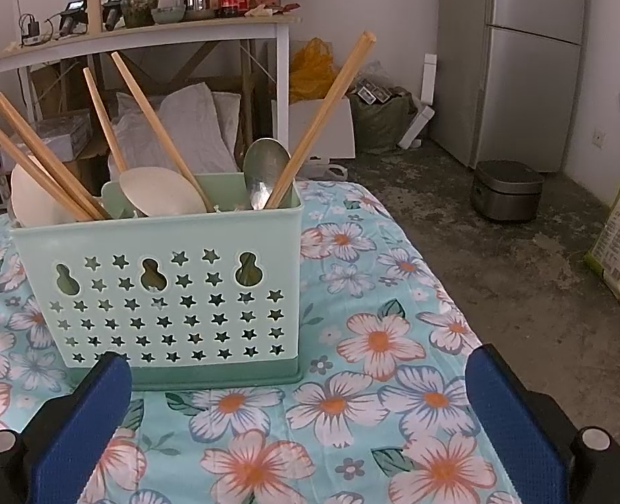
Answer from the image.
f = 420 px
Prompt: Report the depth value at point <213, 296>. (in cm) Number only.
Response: 26.2

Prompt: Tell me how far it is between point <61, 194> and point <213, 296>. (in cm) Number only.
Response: 11.6

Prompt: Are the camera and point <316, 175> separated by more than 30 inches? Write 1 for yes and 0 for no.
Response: 1

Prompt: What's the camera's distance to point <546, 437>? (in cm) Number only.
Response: 6.7

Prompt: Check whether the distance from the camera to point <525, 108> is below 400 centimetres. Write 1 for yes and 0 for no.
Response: 1

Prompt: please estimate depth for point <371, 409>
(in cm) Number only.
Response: 27.6

